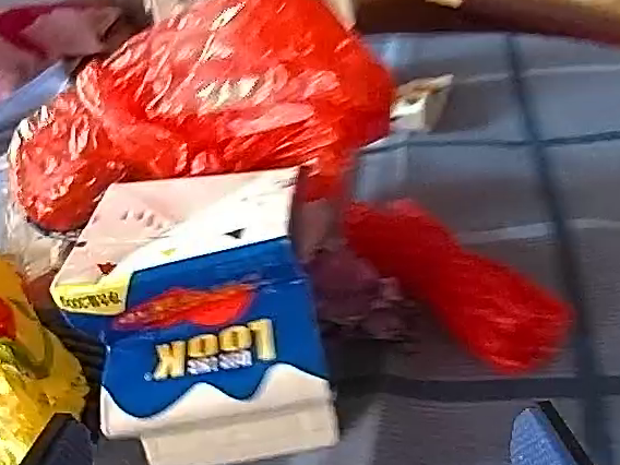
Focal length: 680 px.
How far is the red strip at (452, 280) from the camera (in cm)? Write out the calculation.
Real size ≈ 3.1 cm
Opposite edges: (428, 316), (473, 251)
Size in pixels = √((473 − 428)² + (316 − 251)²) = 79 px
Depth = focal length × real size ÷ size in pixels = 680 × 3.1 ÷ 79 = 26.7 cm
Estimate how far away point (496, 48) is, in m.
0.524
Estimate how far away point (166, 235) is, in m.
0.199
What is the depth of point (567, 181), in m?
0.343
